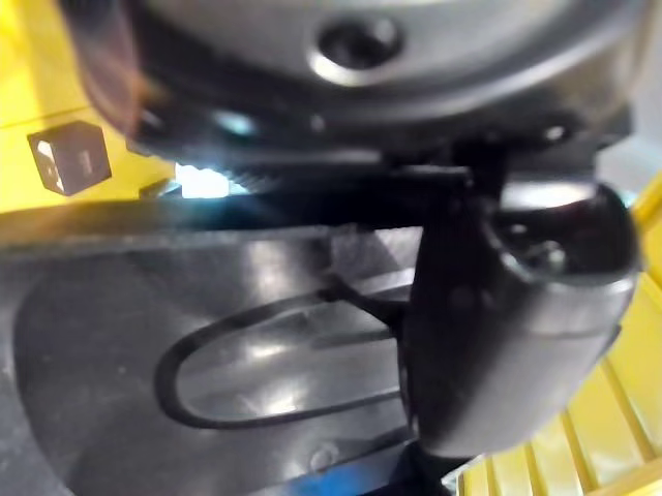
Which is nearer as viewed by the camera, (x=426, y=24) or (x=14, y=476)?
(x=426, y=24)

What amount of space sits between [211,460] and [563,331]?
0.319 feet

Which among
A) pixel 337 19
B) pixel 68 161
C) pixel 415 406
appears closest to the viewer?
pixel 337 19

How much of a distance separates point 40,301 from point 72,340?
0.035 ft

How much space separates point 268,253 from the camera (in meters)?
0.071

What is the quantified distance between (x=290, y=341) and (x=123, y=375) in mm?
40

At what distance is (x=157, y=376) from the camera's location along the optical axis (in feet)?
0.253

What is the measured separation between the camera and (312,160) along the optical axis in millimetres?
56

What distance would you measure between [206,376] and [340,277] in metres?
0.044

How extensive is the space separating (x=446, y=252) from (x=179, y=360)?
69mm

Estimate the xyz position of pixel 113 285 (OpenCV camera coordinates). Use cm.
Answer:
(-4.8, 0.4, 6.4)

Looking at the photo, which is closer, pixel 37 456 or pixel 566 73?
pixel 566 73

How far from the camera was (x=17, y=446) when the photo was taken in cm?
6.9

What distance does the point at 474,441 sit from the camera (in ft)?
0.198

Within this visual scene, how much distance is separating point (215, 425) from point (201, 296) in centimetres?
4.1

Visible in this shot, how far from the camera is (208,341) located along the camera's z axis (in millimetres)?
78

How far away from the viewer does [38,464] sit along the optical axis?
0.072 meters

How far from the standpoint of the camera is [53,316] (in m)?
0.063

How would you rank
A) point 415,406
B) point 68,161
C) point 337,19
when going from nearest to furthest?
point 337,19
point 415,406
point 68,161

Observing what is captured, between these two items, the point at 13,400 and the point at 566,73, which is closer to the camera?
the point at 566,73

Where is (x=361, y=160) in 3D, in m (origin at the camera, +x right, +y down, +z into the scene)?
(0.003, -0.019, 0.055)

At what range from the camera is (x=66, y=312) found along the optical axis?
0.064 m

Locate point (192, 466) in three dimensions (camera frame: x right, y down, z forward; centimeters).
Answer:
(-4.4, 5.8, 9.0)
